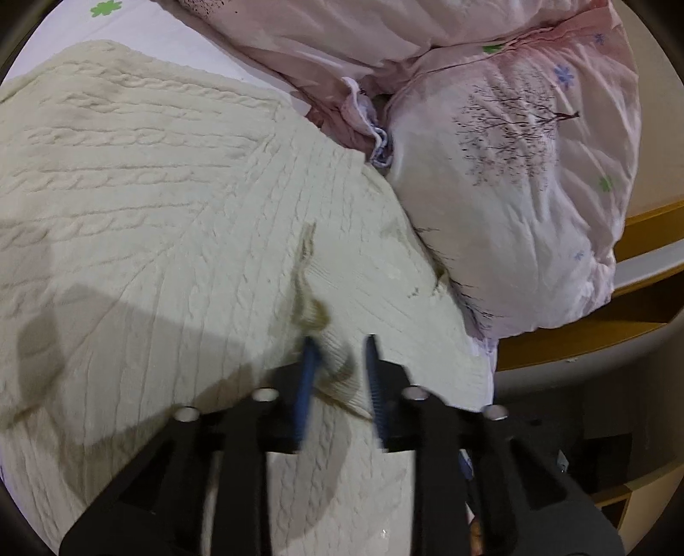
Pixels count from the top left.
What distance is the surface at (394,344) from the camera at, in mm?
About 191 millimeters.
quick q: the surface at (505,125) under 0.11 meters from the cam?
no
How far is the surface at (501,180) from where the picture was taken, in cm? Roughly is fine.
About 18 centimeters from the camera.
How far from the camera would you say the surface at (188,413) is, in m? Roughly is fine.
It's 0.06 meters away.
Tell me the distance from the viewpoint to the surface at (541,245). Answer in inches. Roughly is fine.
It's roughly 9 inches from the lens.
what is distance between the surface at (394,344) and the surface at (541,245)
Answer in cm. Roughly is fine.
About 20 centimeters apart.
